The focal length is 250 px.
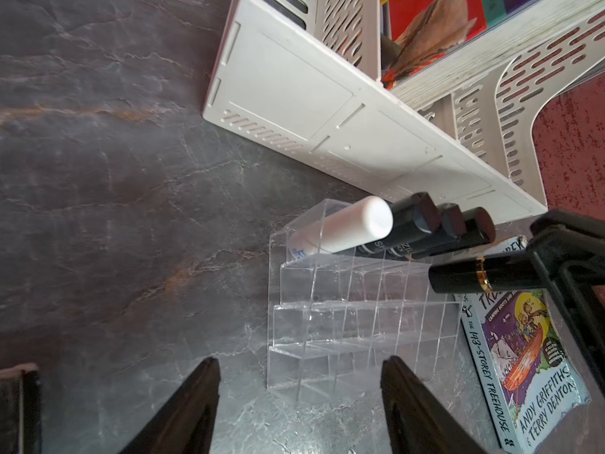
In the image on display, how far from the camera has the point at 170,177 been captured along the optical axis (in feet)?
0.528

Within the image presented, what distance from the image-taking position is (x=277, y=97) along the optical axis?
0.157m

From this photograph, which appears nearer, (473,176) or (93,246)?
(93,246)

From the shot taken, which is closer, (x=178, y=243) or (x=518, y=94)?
(x=178, y=243)

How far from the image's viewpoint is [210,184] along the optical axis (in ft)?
0.569

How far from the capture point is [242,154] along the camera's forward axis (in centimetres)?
19.1

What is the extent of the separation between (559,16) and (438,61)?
0.196ft

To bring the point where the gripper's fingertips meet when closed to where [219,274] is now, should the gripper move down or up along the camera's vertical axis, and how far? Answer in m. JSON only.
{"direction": "up", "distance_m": 0.022}

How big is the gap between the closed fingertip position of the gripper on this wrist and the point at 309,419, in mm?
106

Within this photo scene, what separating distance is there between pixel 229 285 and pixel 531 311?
1.199 feet

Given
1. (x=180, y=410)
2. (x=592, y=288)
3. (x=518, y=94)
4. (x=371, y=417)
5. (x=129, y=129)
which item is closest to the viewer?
(x=180, y=410)

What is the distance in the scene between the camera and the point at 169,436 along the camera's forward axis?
6.2cm

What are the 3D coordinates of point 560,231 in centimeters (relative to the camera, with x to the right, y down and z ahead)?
(11.5, 0.2, 11.4)

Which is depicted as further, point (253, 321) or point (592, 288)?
point (253, 321)

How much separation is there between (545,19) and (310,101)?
13.8 cm

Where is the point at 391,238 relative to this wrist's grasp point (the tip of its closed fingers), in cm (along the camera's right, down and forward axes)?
(4.5, -4.4, 3.3)

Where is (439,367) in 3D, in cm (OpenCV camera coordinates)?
(13.4, 13.0, 25.3)

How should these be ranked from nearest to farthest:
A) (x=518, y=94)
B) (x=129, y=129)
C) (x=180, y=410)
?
(x=180, y=410), (x=129, y=129), (x=518, y=94)

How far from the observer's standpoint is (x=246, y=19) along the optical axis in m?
0.117

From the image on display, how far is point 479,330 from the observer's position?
27.5 cm

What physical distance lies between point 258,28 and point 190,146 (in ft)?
0.277

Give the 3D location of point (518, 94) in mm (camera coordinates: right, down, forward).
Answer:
(264, -152, 312)

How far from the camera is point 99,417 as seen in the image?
12.0 centimetres

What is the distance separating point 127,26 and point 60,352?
186 millimetres

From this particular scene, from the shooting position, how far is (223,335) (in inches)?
6.16

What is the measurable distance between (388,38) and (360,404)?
26.5cm

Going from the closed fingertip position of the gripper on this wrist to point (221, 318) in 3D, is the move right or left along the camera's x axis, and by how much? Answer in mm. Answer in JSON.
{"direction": "left", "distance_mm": 50}
